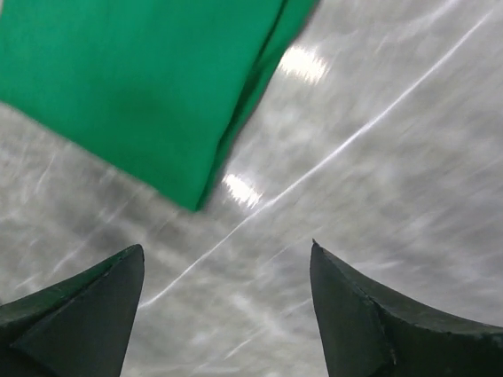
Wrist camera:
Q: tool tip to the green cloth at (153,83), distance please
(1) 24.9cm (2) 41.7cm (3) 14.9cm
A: 3
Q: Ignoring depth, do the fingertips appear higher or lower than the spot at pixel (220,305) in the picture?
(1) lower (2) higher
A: 2
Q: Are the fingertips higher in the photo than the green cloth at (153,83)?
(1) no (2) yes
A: 1
